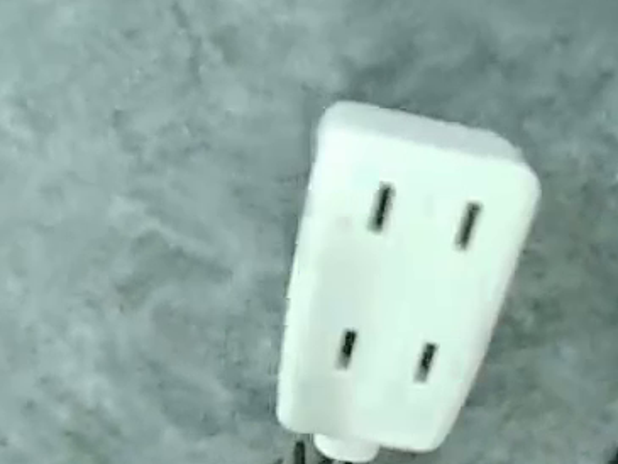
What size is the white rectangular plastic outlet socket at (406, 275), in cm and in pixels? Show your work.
True size ~ 5.5 cm
Edge pixels: (372, 456), (436, 120)
Apparent size = sqrt((436 - 372)**2 + (456 - 120)**2) = 342 px
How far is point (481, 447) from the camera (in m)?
0.143
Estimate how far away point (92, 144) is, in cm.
11.9
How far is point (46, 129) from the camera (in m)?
0.118
